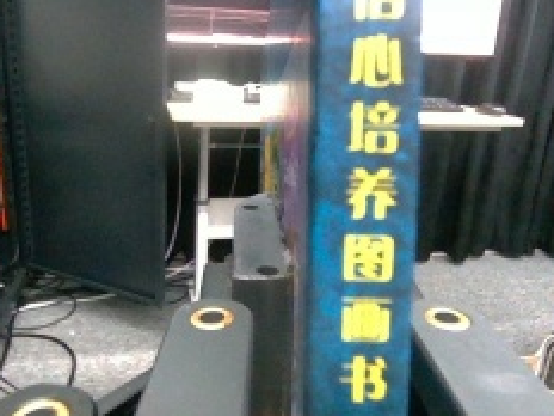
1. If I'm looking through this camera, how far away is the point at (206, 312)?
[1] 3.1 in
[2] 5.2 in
[1]
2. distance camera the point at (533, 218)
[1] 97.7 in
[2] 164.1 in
[1]
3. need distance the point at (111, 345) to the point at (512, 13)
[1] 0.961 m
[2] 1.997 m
[2]
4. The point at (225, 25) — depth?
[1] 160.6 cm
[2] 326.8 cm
[1]
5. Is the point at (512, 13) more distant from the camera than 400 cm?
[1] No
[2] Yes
[1]
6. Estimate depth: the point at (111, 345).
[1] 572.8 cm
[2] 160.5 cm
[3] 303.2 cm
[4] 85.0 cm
[2]
